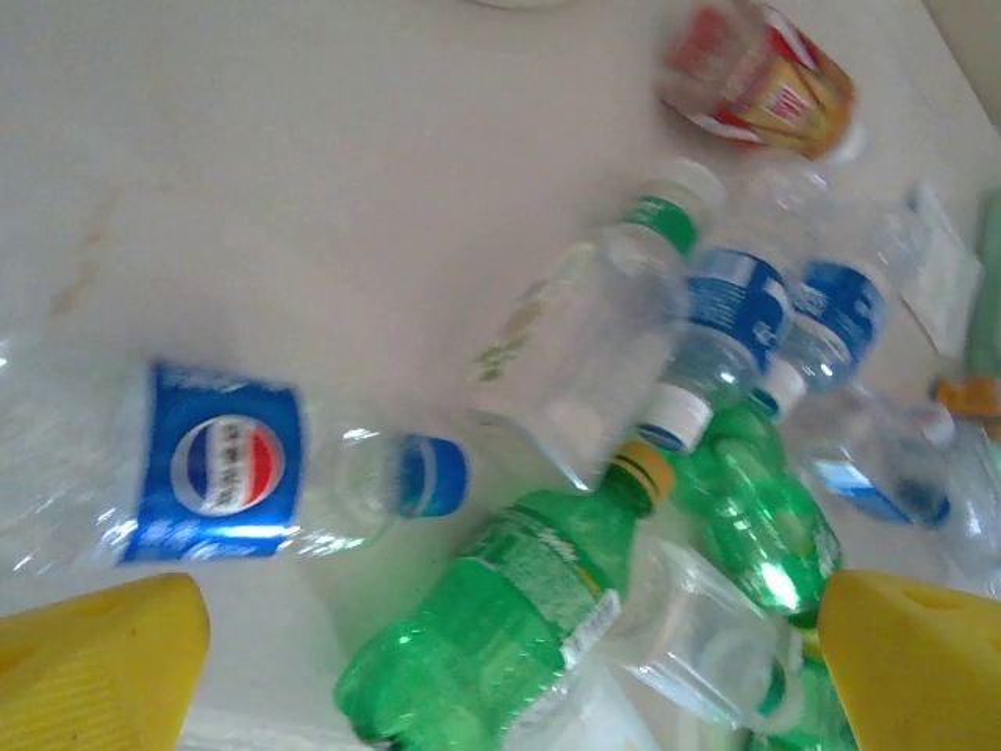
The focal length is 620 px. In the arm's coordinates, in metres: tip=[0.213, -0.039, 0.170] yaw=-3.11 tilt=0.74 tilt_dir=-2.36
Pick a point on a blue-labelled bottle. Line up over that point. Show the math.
Blue-labelled bottle: pixel (136, 457)
Spot straight below the gripper: (310, 504)
Error right in the image ~ -0.046 m
Error up in the image ~ 0.017 m
Image right, in the arm's axes = (cos(yaw), sin(yaw)) = (cos(-3.11), sin(-3.11)) = (-1.000, -0.032)
Image up, in the arm's axes = (-sin(yaw), cos(yaw)) = (0.032, -1.000)
Move = error right * image right + error up * image up = -0.046 * (-1.000, -0.032) + 0.017 * (0.032, -1.000) = (0.047, -0.016) m
Goal = tip + move = (0.213, -0.039) + (0.047, -0.016) = (0.260, -0.055) m
Distance to move = sqrt(0.047**2 + (-0.016)**2) = 0.050 m
Lined up before moving (within 0.02 m)? 0.050 >= 0.02, so no
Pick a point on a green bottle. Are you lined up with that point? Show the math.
Green bottle: pixel (529, 598)
Spot straight below the gripper: (310, 504)
Error right in the image ~ 0.075 m
Error up in the image ~ -0.040 m
Image right, in the arm's axes = (cos(yaw), sin(yaw)) = (cos(-3.11), sin(-3.11)) = (-1.000, -0.032)
Image up, in the arm's axes = (-sin(yaw), cos(yaw)) = (0.032, -1.000)
Move = error right * image right + error up * image up = 0.075 * (-1.000, -0.032) + (-0.040) * (0.032, -1.000) = (-0.076, 0.038) m
Goal = tip + move = (0.213, -0.039) + (-0.076, 0.038) = (0.137, -0.001) m
Distance to move = sqrt((-0.076)**2 + 0.038**2) = 0.085 m
Lined up (within 0.02 m)? 0.085 >= 0.02, so no
